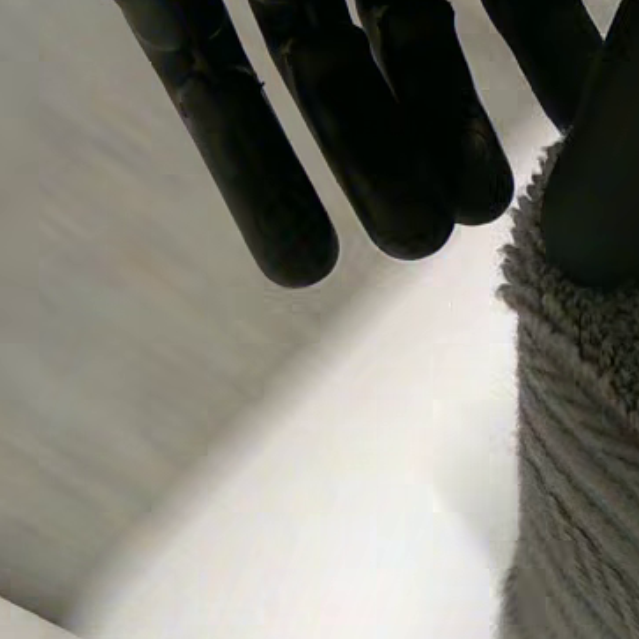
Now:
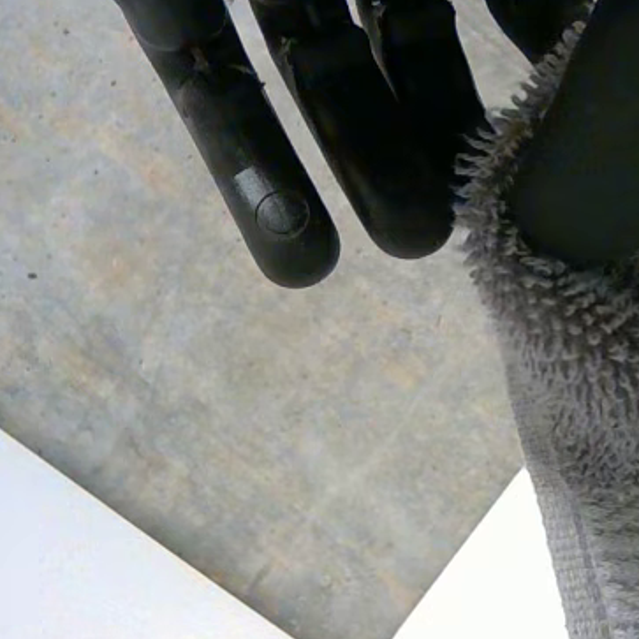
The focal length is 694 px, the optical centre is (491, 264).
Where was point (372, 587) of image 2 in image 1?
[99, 523]
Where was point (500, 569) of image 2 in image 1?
[257, 509]
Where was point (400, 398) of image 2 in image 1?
[151, 310]
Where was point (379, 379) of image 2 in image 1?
[125, 286]
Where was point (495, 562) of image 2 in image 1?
[251, 500]
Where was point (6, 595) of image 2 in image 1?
out of view
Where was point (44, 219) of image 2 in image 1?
out of view
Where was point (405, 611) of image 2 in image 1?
[139, 549]
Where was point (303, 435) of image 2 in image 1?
[17, 347]
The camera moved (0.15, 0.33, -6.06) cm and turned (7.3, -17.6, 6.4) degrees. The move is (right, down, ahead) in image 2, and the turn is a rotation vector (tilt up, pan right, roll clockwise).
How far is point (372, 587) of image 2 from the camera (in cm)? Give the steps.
In image 1: (99, 523)
Lens distortion: small
Without the rotation = (99, 523) rotated by (-7.3, 17.6, -6.4) degrees = (364, 624)
Shift in y = 624 - 587 = 37 px
Pixels from centre = 624 - 264 = 360 px
Depth = (focal length * move down - pixels from centre * move ahead) / shift = (694 * 0.33 - 360 * (-6.06)) / 37 = (229.02 - (-2181.6)) / 37 = 2410.62 / 37 = 65.2 cm
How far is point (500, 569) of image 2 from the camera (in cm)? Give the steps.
In image 1: (257, 509)
Lens distortion: small
Without the rotation = (257, 509) rotated by (-7.3, 17.6, -6.4) degrees = (505, 612)
Shift in y = 612 - 569 = 43 px
Pixels from centre = 612 - 264 = 348 px
Depth = (focal length * move down - pixels from centre * move ahead) / shift = (694 * 0.33 - 348 * (-6.06)) / 43 = (229.02 - (-2108.88)) / 43 = 2337.9 / 43 = 54.4 cm
